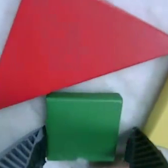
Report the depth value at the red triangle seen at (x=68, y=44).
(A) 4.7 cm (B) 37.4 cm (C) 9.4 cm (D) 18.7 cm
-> (C)
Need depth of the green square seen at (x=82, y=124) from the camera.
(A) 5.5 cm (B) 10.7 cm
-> (B)
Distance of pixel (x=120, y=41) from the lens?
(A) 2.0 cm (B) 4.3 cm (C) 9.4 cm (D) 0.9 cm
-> (C)
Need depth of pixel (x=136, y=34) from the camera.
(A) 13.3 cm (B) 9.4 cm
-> (B)
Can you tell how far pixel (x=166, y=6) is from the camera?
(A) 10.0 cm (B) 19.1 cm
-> (A)
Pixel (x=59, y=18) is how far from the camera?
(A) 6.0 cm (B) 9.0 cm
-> (B)
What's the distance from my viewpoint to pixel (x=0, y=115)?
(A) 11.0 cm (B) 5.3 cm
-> (A)
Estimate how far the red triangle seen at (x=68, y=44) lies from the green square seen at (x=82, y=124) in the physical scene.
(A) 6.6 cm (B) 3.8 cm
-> (B)
